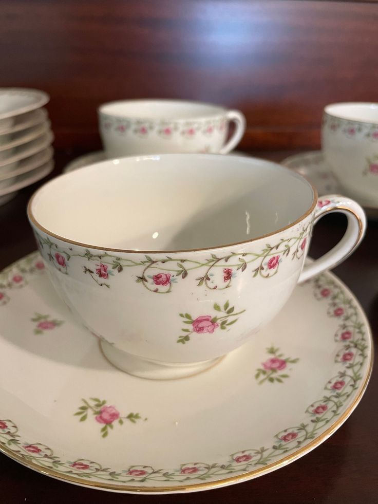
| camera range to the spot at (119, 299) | 19.4 centimetres |
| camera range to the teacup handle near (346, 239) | 23.2 centimetres |
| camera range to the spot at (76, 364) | 22.6 centimetres |
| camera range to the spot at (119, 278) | 19.0 centimetres |
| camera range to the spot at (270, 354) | 23.0 centimetres |
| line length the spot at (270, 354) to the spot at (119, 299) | 6.3 centimetres |
